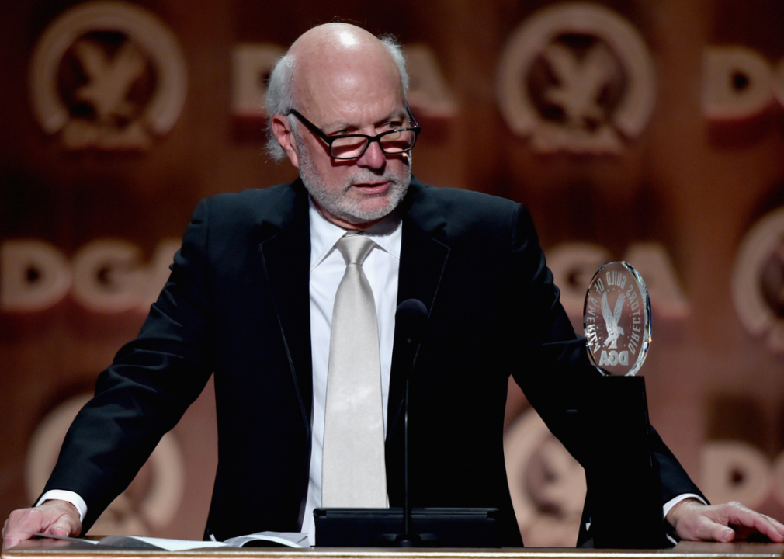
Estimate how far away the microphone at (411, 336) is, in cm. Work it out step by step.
Opposite edges: (411, 298), (411, 547)
True span across the line of sight ≈ 32.5 cm
Span in pixels = 547 - 298 = 249 px
Focal length ≈ 8210 px
Depth = focal length * true span / span in pixels = 8210 * 32.5 / 249 = 1071.6 cm
